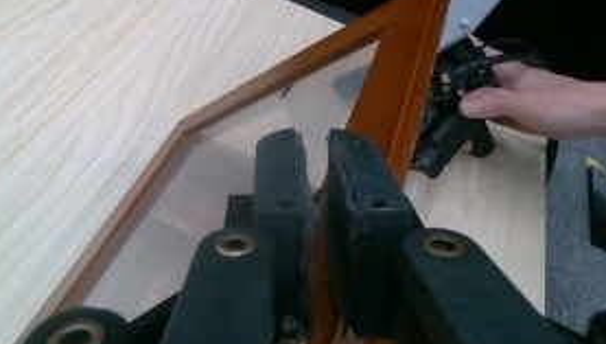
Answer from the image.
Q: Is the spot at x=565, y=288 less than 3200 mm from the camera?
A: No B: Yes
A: B
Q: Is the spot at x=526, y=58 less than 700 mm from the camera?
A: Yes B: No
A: A
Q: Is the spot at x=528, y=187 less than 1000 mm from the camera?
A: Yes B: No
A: A
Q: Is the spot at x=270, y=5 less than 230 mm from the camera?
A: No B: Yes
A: A
